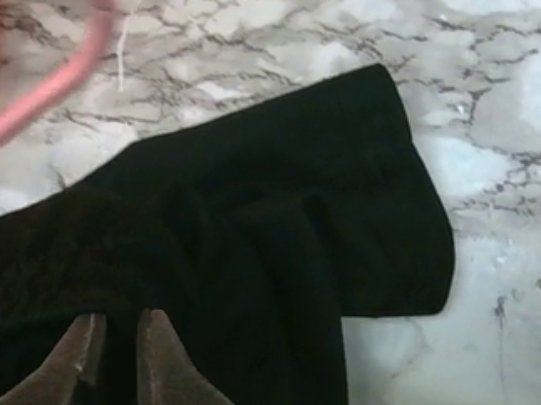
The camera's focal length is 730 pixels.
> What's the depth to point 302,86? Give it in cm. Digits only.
29.3
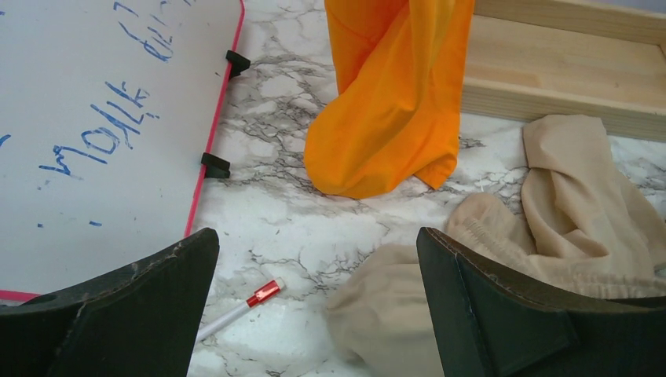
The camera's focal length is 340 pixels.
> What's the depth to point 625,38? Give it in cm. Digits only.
60.3
